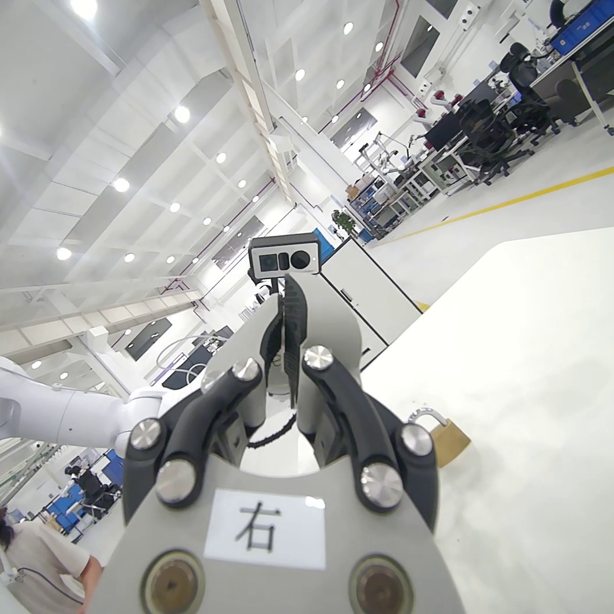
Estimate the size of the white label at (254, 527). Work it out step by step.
Actual size ≈ 2.4 cm
Edge pixels: (209, 524), (325, 534)
Apparent size = √((325 - 209)² + (534 - 524)²) = 116 px
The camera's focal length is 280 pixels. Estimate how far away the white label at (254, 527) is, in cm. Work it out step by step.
Depth = focal length · actual size / apparent size = 280 · 2.4 / 116 = 5.8 cm
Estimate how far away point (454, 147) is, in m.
4.07
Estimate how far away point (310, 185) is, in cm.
651.7
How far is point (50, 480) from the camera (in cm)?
502.8
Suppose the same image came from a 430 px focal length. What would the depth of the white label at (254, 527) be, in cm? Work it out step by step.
Depth = focal length · actual size / apparent size = 430 · 2.4 / 116 = 8.9 cm
